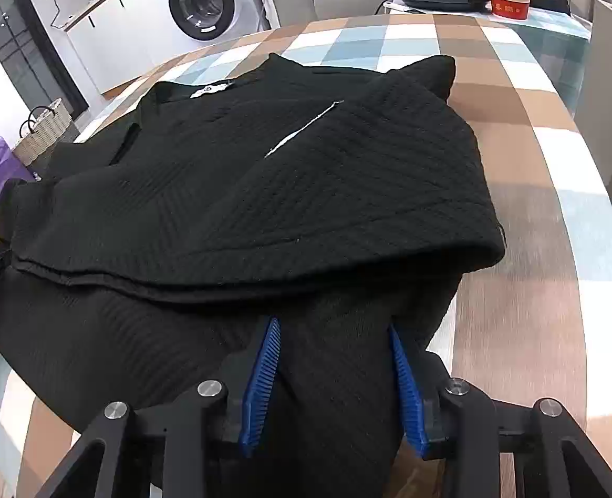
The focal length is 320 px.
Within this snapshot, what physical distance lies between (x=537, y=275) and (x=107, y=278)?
210 millimetres

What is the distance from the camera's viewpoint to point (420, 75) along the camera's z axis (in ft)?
0.562

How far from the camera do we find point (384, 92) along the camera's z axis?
0.445 feet

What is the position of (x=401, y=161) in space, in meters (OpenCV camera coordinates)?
(0.037, -0.034, 0.118)

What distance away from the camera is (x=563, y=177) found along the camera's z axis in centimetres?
14.3

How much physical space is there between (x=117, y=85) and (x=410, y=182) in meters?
2.949

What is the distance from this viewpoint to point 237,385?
7.6cm

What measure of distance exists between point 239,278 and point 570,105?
3.182 feet

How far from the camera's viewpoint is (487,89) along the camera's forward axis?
0.208 meters

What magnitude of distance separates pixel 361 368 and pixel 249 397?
4.2 centimetres

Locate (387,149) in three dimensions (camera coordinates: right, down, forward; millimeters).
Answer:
(32, -40, 122)

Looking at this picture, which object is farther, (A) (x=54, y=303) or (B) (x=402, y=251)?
(A) (x=54, y=303)

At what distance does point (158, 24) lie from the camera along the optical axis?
162.5cm

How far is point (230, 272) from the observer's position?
0.122 meters

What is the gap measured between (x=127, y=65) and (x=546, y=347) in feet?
9.258

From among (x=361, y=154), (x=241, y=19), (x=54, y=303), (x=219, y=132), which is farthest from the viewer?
(x=241, y=19)

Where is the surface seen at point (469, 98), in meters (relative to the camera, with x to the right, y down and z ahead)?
(0.124, -0.117, 0.205)

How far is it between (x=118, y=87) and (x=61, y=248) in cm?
280.9

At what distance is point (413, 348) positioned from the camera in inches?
3.59

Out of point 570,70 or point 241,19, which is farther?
point 241,19

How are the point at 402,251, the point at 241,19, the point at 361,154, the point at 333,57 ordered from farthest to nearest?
the point at 241,19 > the point at 333,57 > the point at 361,154 > the point at 402,251

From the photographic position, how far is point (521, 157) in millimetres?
159

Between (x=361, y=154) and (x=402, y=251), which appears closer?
(x=402, y=251)
